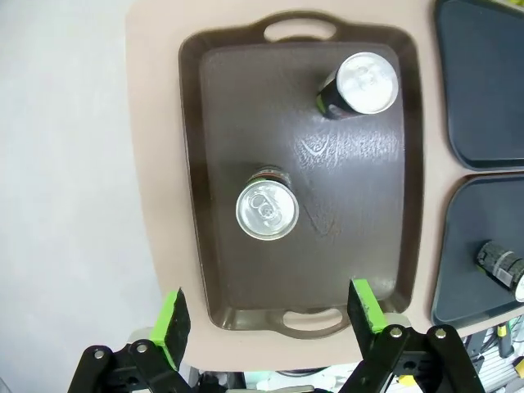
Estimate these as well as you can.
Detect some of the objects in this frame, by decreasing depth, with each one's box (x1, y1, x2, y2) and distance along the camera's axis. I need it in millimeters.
1. dark blue tray: [431, 174, 524, 328], 357 mm
2. brown plastic tray: [179, 11, 423, 338], 338 mm
3. black beverage can: [477, 241, 524, 302], 310 mm
4. dark blue tray: [435, 0, 524, 170], 301 mm
5. black beverage can: [236, 166, 299, 241], 248 mm
6. black beverage can: [316, 52, 399, 120], 220 mm

